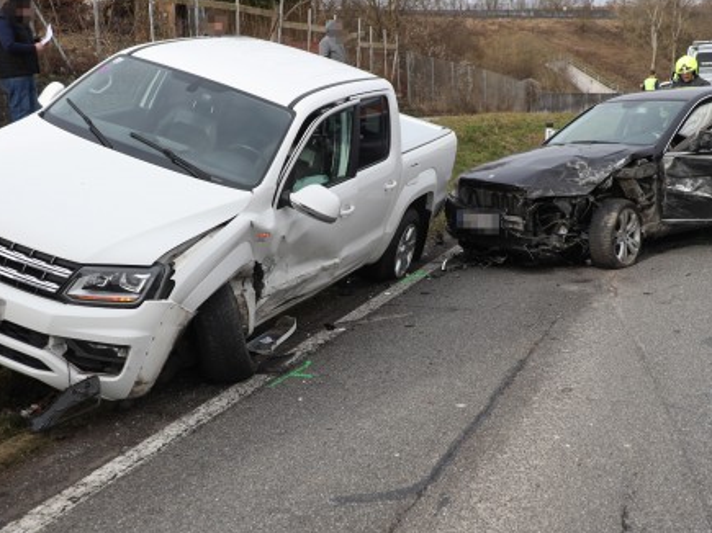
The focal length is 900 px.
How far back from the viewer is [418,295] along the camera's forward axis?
7469mm

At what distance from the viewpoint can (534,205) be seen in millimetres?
7925

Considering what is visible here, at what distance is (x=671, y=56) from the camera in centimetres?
7332

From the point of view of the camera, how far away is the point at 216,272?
15.5 feet

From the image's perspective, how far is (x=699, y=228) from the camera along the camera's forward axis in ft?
29.5

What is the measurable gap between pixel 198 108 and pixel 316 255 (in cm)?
122

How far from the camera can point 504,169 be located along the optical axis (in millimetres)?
8361

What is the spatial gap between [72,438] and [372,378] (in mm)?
1762

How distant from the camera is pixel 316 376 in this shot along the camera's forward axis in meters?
5.42

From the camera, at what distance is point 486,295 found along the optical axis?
7442mm

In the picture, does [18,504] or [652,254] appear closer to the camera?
[18,504]

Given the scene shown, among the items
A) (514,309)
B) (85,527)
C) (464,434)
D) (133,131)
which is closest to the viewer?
(85,527)

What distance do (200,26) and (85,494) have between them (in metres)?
15.6

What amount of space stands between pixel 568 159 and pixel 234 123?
147 inches

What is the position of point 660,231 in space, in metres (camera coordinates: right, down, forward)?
(2.95, -0.34, 8.72)

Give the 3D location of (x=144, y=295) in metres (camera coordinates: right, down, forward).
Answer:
(-1.01, 0.14, 4.31)

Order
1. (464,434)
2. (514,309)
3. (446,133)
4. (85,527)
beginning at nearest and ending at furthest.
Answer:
(85,527) < (464,434) < (514,309) < (446,133)

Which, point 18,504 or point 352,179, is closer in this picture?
point 18,504

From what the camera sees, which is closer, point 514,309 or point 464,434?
point 464,434

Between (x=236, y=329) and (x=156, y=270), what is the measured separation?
74 cm

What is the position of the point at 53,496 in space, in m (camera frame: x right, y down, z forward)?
(-1.29, 0.98, 3.83)

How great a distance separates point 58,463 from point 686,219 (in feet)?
21.9

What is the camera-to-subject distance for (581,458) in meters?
4.20
